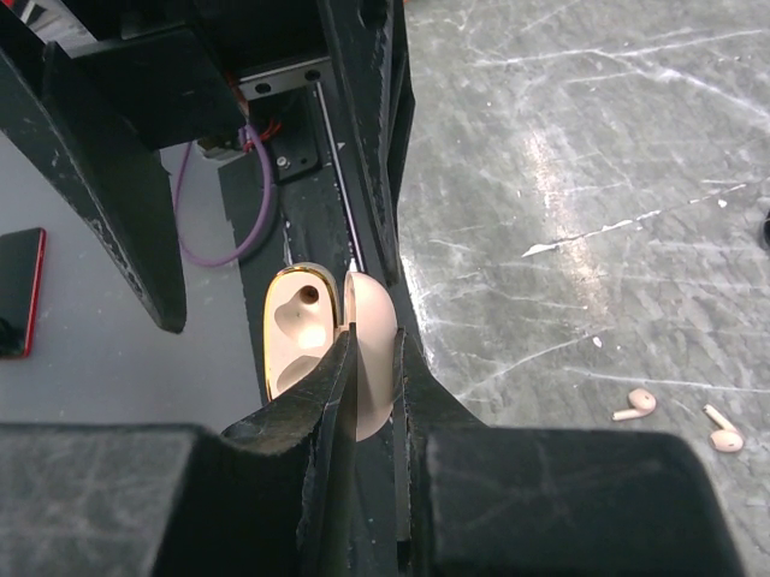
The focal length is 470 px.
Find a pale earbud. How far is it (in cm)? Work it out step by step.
Position in the image: (643, 402)
Edge pixels: (627, 419), (649, 392)
Size in the image = sqrt((649 - 627)**2 + (419 - 392)**2) = 35 px
Actual size ~ 2.5 cm
Distance = focal length * actual size / size in the image = 470 * 2.5 / 35 = 33.6 cm
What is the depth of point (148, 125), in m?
0.175
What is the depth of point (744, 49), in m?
0.380
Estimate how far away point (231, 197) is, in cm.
49.5
